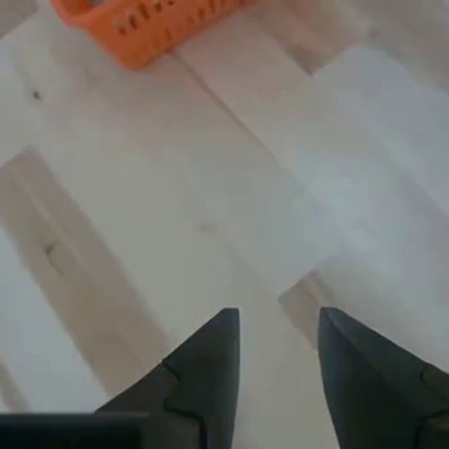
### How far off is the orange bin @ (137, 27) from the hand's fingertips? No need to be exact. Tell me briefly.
From the end effector fingertips to the orange bin @ (137, 27) it is 17 centimeters.

